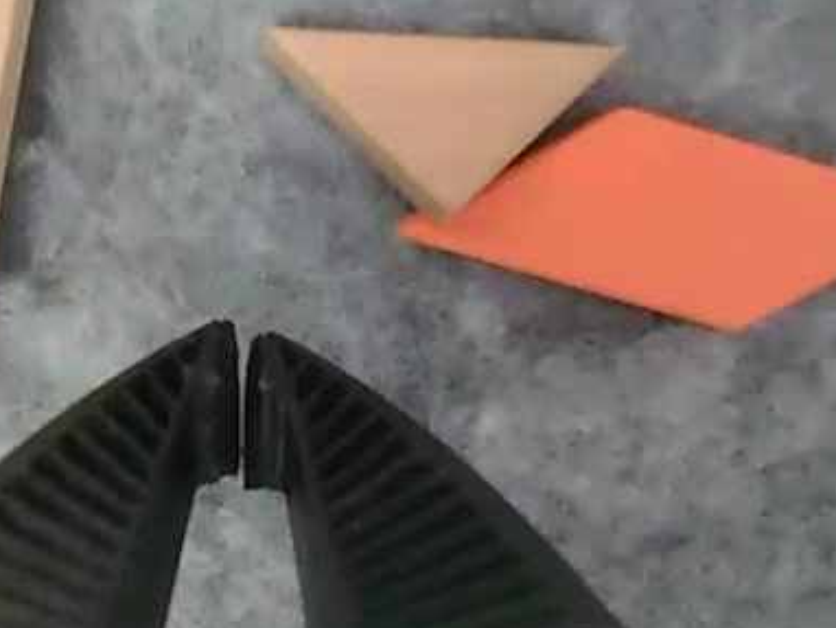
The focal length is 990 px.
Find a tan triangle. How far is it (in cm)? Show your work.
Location: (440, 112)
Opposite edges: (434, 213), (443, 38)
Span in pixels = √((443 - 434)² + (213 - 38)²) = 175 px
Actual span ≈ 2.3 cm
Depth = focal length · actual span / span in pixels = 990 · 2.3 / 175 = 13.0 cm
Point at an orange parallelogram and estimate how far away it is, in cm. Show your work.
Location: (683, 222)
Opposite edges: (652, 309), (703, 131)
Span in pixels = √((703 - 652)² + (309 - 131)²) = 185 px
Actual span ≈ 2.5 cm
Depth = focal length · actual span / span in pixels = 990 · 2.5 / 185 = 13.4 cm
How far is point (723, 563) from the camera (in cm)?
15.0
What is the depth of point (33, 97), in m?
0.138
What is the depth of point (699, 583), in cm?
15.1
